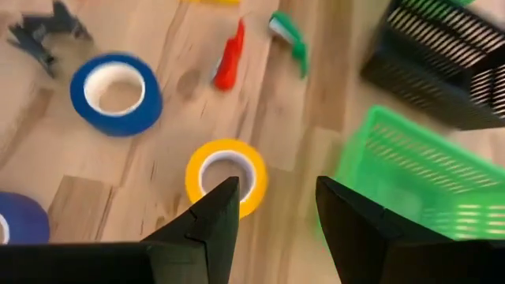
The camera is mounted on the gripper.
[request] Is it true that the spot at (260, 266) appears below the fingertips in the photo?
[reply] yes
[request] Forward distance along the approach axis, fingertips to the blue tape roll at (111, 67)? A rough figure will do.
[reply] about 0.12m
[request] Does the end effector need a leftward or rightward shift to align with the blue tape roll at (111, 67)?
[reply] left
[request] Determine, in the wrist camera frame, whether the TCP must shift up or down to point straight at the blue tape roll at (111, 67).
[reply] up
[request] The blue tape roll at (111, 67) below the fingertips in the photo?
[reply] no
